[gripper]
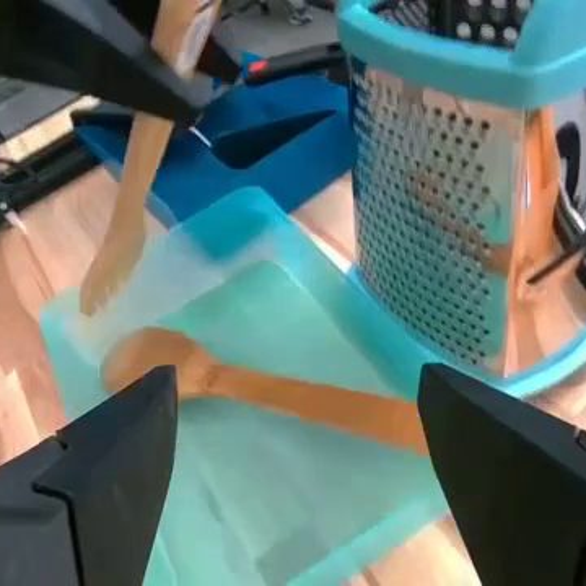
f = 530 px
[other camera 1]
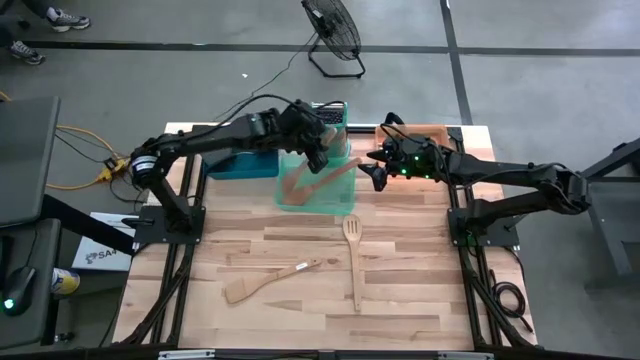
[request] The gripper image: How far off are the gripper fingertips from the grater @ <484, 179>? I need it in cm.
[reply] About 14.8 cm.
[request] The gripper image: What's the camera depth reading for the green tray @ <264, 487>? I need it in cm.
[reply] Maybe 31.7 cm.
